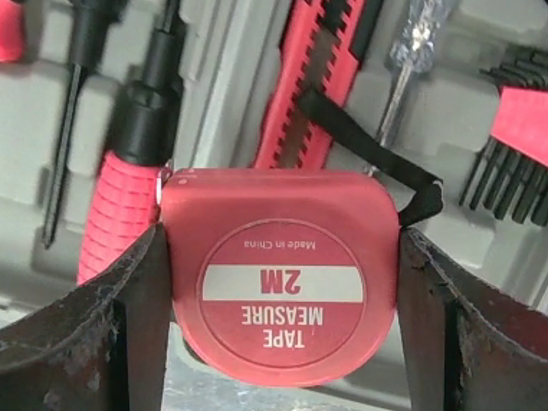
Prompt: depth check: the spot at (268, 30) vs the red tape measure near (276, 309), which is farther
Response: the spot at (268, 30)

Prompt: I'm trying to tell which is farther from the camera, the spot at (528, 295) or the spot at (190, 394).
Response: the spot at (190, 394)

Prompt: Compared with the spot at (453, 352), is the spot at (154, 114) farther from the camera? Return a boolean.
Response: true

